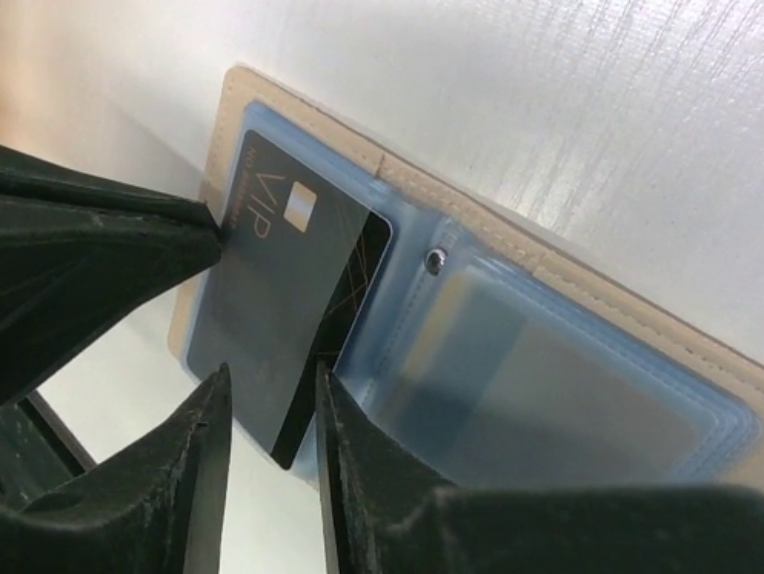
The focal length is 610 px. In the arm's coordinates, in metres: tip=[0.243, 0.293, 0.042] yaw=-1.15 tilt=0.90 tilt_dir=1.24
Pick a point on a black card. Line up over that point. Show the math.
Black card: at (291, 279)
Going straight down, the gripper lands at: (321, 364)
Gap right in the picture ≈ -0.010 m
Gap up in the picture ≈ 0.022 m
Picture right, in the arm's axes = (cos(yaw), sin(yaw)) = (cos(-1.15), sin(-1.15)) = (0.408, -0.913)
Picture up, in the arm's axes = (-sin(yaw), cos(yaw)) = (0.913, 0.408)
Move = gap right · picture right + gap up · picture up = -0.010 · (0.408, -0.913) + 0.022 · (0.913, 0.408) = (0.016, 0.018) m
Goal = tip + move = (0.243, 0.293) + (0.016, 0.018) = (0.259, 0.311) m
Length of the move = √(0.016² + 0.018²) = 0.024 m
Lined up before moving (within 0.02 m)? 0.024 ≥ 0.02, so no
